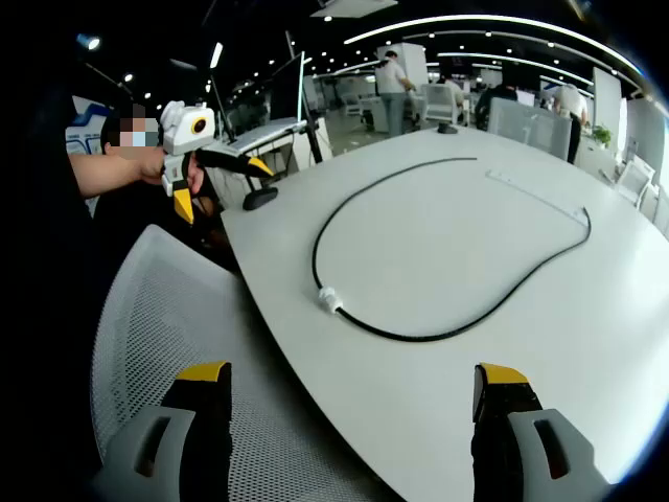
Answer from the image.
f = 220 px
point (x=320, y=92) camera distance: 4314 millimeters
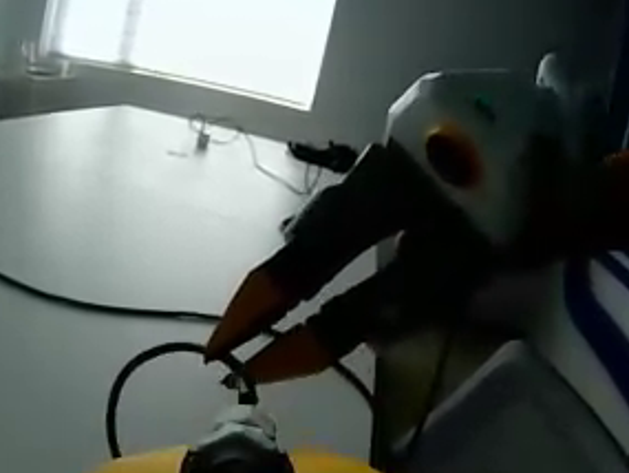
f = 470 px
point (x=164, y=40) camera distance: 2392 millimeters
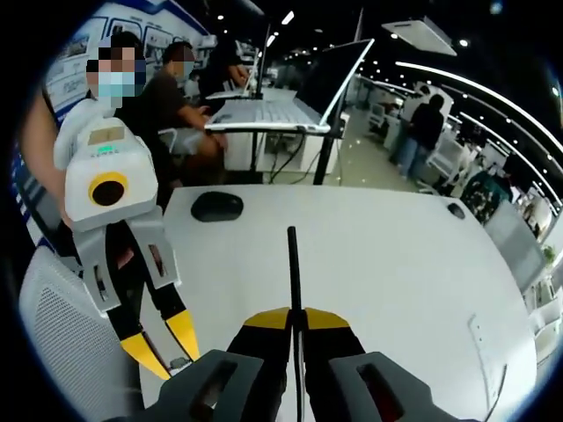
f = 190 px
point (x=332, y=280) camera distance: 270 millimeters
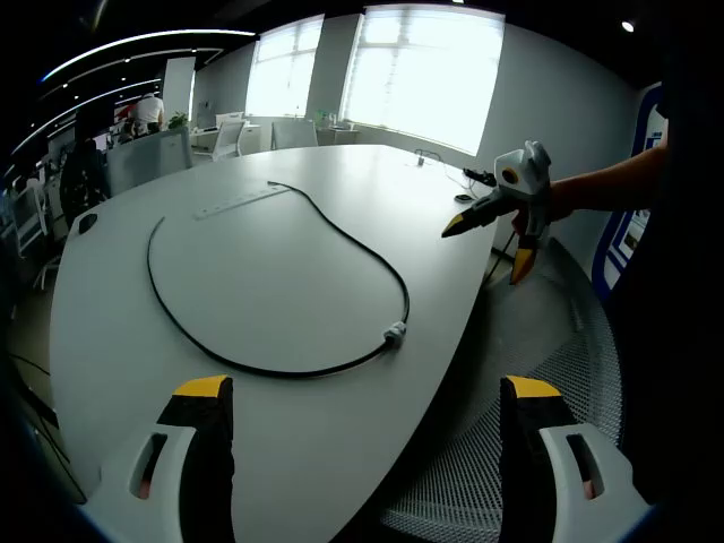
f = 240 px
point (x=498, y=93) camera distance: 1460 millimeters
